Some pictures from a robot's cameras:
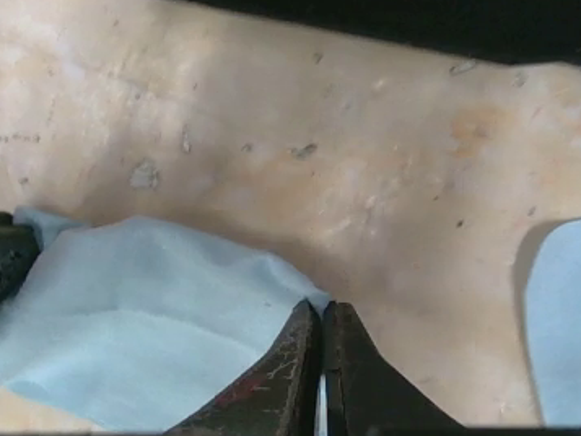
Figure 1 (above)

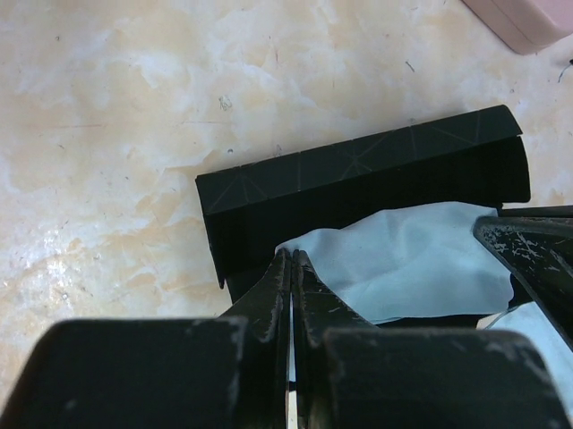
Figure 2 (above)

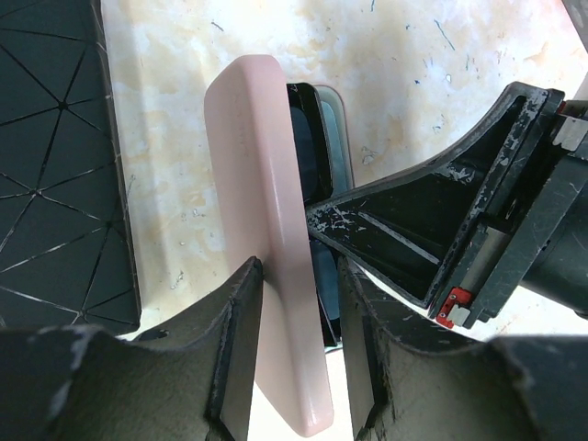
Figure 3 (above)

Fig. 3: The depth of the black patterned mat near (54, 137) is 150 mm.
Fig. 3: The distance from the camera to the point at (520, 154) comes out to 128 mm.
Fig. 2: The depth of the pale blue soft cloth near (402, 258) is 161 mm.
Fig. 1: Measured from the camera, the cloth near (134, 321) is 167 mm away.
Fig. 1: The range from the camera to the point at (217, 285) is 160 mm.
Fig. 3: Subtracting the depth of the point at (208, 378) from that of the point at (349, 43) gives 158 mm.
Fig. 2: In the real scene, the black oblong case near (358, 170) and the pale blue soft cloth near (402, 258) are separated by 46 mm, point to point.
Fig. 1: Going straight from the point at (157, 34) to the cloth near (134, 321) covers 74 mm.
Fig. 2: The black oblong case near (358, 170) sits 158 mm from the camera.
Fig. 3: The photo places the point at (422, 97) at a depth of 242 mm.
